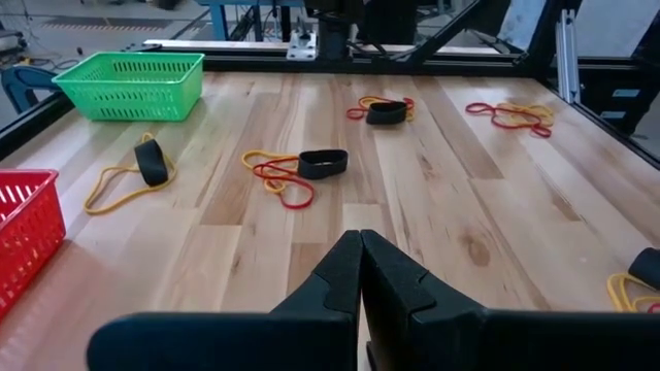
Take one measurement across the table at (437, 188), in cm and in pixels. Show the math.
Physical size ≈ 58.9 cm
Opposite edges: (68, 230), (640, 165)
Size in the image = √((640 - 68)² + (230 - 165)²) = 576 px
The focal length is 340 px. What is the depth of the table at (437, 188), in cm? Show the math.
Distance from the camera = focal length · physical size / size in the image = 340 · 58.9 / 576 = 34.8 cm
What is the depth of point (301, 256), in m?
0.27
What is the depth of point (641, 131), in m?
0.64
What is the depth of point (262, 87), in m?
0.53
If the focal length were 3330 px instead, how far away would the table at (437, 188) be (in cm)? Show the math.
Distance from the camera = focal length · physical size / size in the image = 3330 · 58.9 / 576 = 340.5 cm
